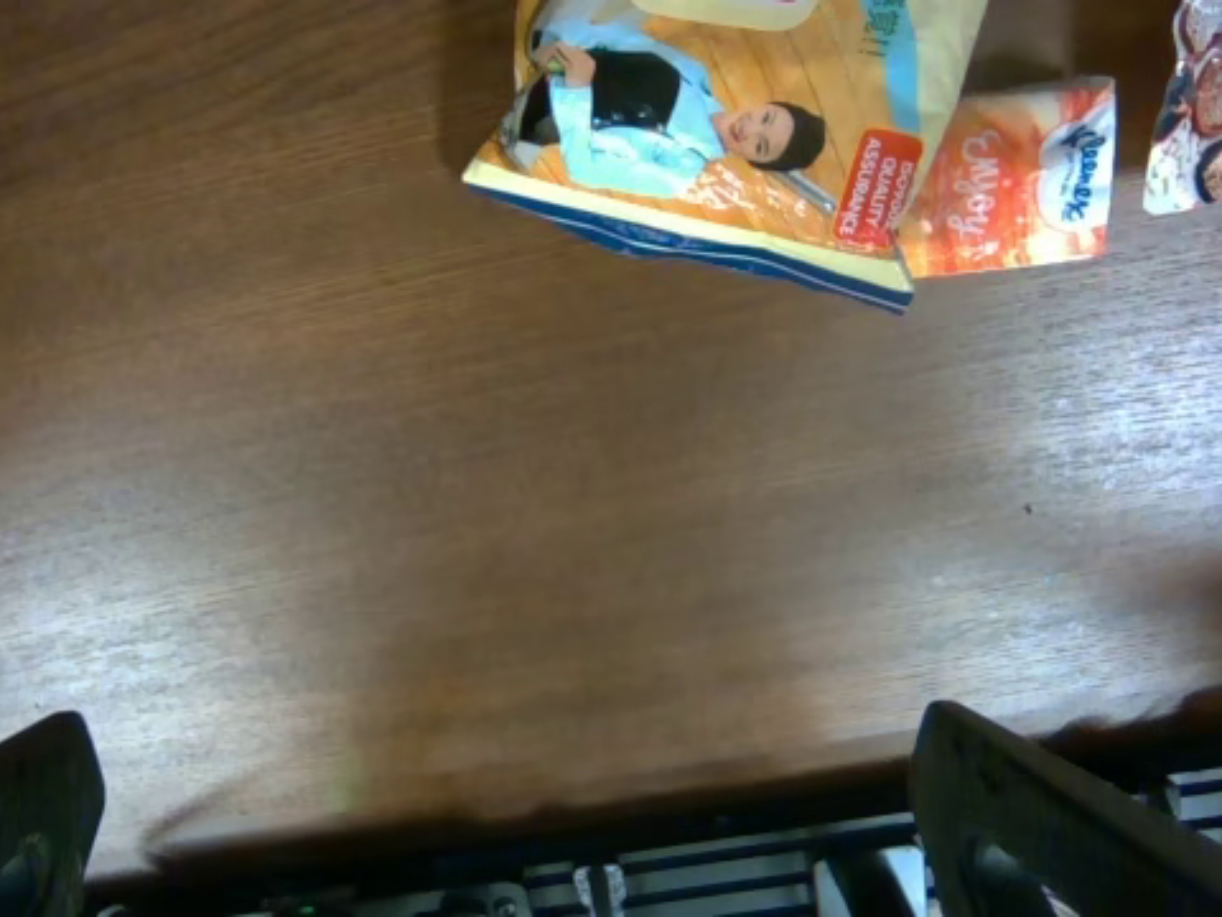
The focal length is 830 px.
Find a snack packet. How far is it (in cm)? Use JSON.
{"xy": [721, 131], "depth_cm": 21.7}
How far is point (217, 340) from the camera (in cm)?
30.2
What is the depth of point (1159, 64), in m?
0.26
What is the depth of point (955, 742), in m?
0.09
